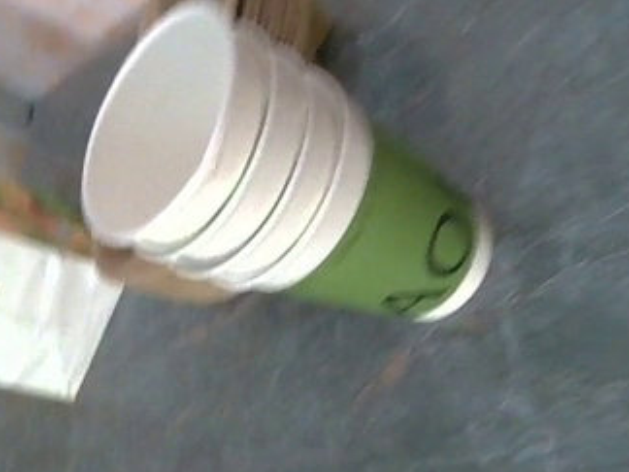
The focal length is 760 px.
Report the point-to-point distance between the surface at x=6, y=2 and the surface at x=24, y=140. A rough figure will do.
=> 0.23 m
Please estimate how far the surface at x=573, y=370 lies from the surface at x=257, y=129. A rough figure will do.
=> 0.16 m
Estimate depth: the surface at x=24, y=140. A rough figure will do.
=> 0.92 m
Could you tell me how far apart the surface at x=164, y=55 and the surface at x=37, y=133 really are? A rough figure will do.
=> 0.61 m
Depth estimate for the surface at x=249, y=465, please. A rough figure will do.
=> 0.41 m
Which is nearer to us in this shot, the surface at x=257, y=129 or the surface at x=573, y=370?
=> the surface at x=257, y=129
